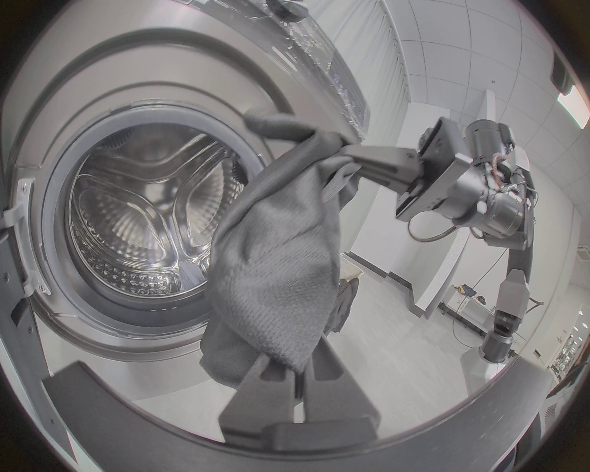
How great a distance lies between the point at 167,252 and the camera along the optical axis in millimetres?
416

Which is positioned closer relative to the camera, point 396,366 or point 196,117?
point 196,117

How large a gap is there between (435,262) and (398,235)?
2.286ft

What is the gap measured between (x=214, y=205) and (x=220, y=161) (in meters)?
0.142

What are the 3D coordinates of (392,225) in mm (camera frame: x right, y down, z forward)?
(1402, -149, 2083)

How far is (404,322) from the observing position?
1156 millimetres

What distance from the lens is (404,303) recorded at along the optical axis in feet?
5.124

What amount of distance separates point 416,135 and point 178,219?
2.952 m

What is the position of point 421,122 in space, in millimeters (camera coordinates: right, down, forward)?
(1940, -1733, 1708)

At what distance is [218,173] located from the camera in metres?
0.441

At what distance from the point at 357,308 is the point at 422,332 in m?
0.758

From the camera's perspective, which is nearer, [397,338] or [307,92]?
[307,92]

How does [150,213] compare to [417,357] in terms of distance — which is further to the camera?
[417,357]

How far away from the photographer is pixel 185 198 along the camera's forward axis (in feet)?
1.258

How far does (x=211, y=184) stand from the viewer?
43.9 centimetres

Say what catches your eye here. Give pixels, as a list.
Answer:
- garment (277, 257)

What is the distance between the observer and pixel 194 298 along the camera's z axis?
275mm

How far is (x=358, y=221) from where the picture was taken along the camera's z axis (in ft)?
7.011
